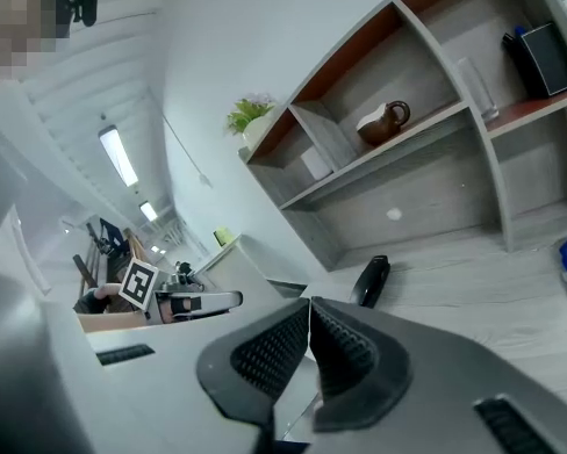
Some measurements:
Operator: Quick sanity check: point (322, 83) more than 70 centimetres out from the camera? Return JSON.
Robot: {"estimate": false}
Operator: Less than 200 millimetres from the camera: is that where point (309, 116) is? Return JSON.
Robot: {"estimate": false}
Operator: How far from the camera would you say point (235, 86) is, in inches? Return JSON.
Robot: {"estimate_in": 24.8}
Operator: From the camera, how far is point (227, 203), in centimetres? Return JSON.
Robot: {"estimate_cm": 150.0}
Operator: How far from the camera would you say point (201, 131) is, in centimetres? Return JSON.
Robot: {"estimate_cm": 108.0}
